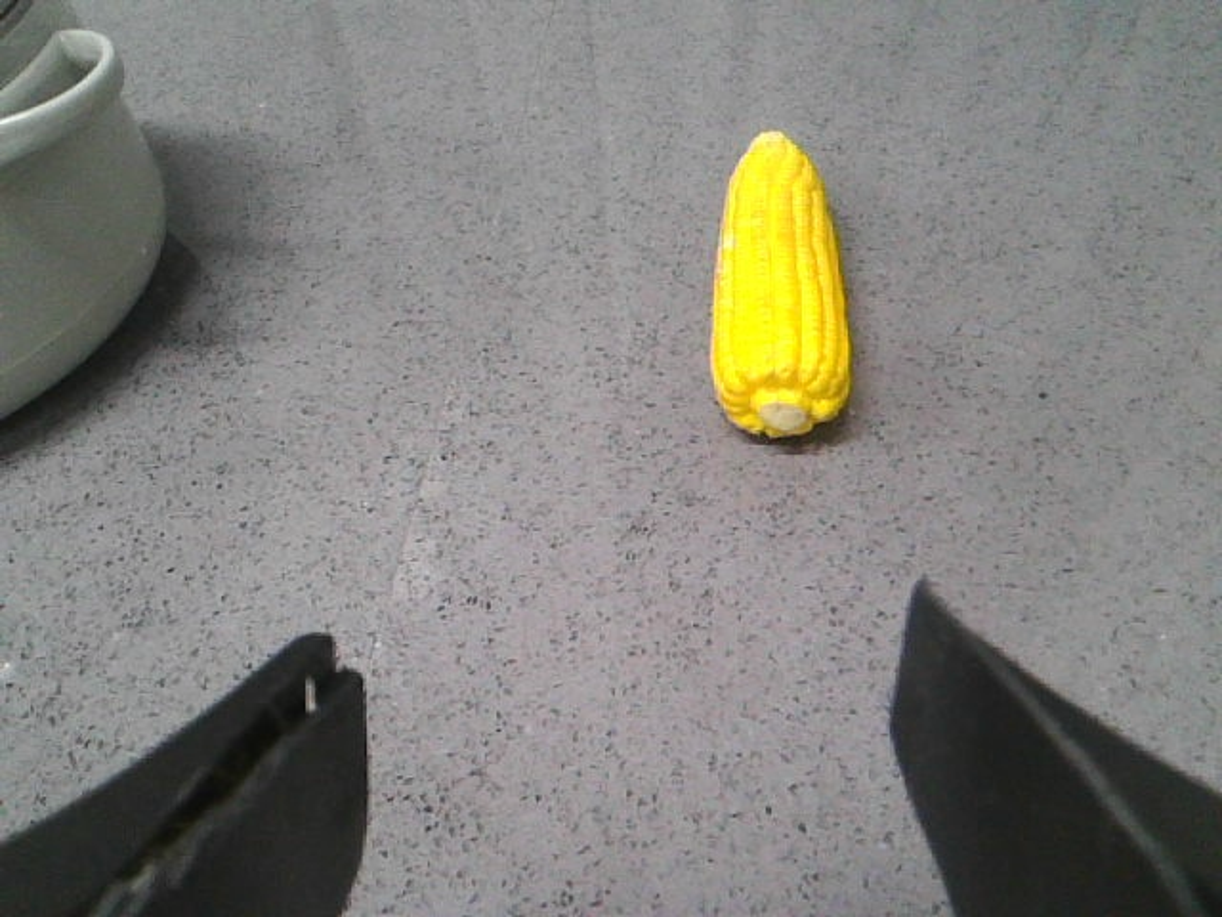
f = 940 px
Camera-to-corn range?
333 millimetres
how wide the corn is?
48 millimetres
